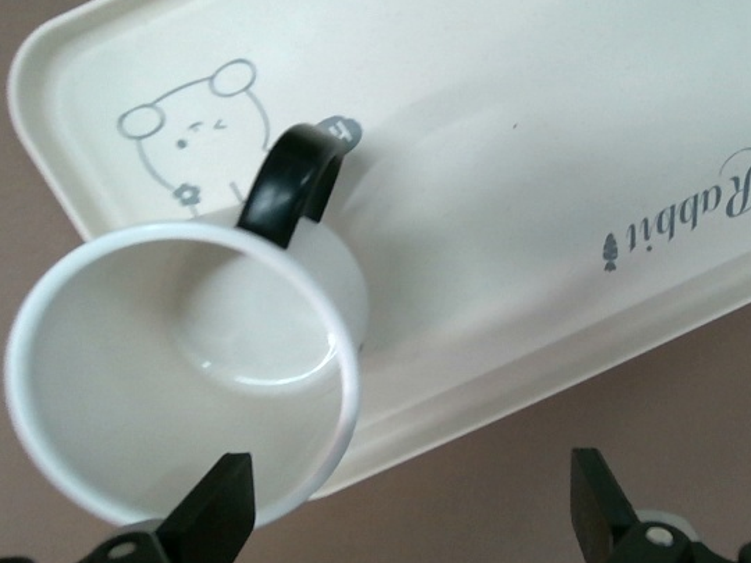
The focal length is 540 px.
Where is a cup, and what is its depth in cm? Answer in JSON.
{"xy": [181, 344], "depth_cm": 20.5}
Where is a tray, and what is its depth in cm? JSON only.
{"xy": [588, 110], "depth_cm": 22.7}
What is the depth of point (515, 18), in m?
0.217
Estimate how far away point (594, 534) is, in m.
0.124
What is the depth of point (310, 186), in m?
0.159
